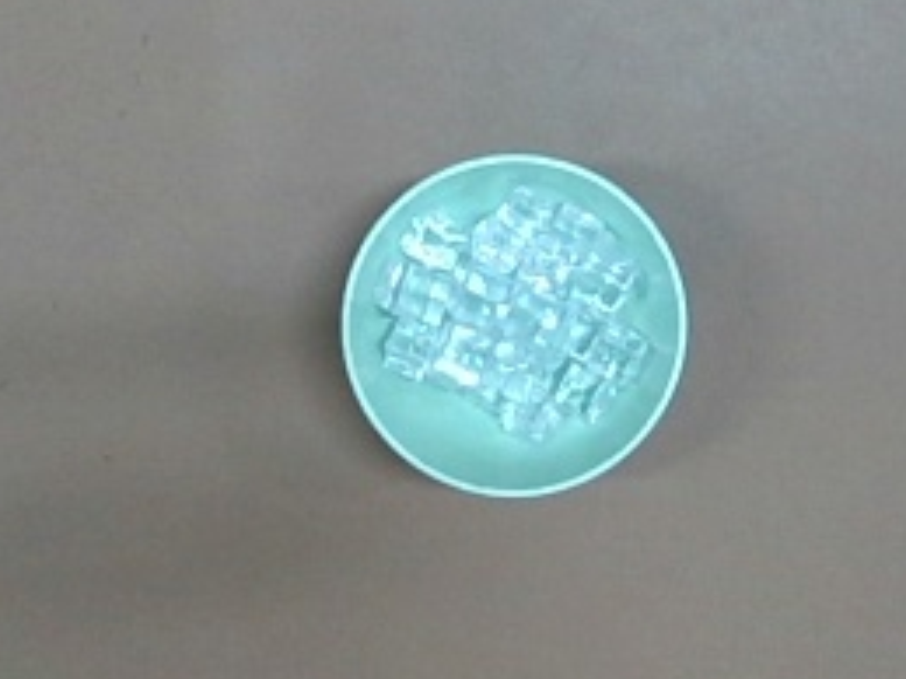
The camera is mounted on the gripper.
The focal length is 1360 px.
Please work out how wide the bowl located at (372, 334) is. No need to be exact.
Roughly 135 millimetres.
